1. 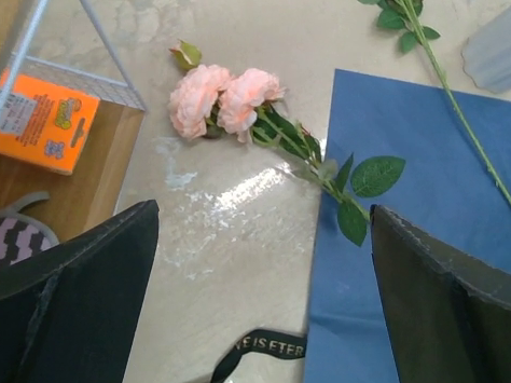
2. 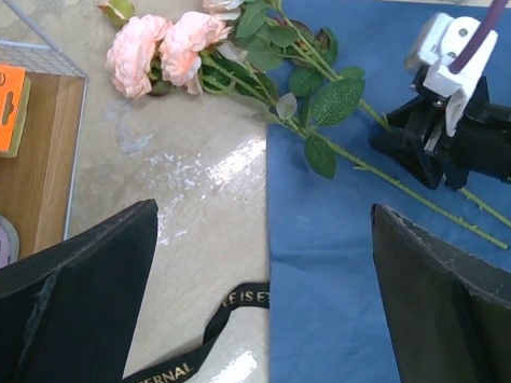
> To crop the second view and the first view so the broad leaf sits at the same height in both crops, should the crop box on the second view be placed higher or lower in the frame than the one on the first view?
Higher
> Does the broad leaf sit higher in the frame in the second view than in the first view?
Yes
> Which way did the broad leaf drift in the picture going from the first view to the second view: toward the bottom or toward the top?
Toward the top
